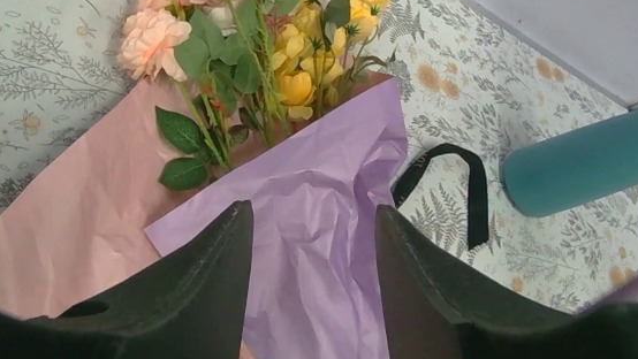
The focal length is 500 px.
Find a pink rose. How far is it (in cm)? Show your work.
Location: (157, 31)
Edge pixels: (151, 76), (156, 12)
Size in the image = √((156 − 151)² + (76 − 12)²) = 64 px
Real size ≈ 5.6 cm
Distance = focal length × real size / size in the image = 500 × 5.6 / 64 = 43.8 cm
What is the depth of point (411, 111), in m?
0.63
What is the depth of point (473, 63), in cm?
73.3
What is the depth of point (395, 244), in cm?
11.1
